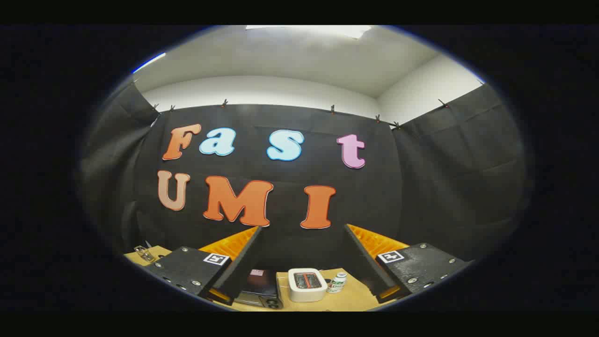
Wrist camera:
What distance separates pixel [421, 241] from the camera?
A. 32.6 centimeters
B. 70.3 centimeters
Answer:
B. 70.3 centimeters
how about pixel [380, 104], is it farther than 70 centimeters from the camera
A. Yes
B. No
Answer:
A. Yes
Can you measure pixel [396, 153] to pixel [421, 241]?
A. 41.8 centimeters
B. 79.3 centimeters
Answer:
B. 79.3 centimeters
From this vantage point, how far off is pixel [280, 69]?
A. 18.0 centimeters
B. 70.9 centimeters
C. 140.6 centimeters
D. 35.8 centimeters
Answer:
C. 140.6 centimeters
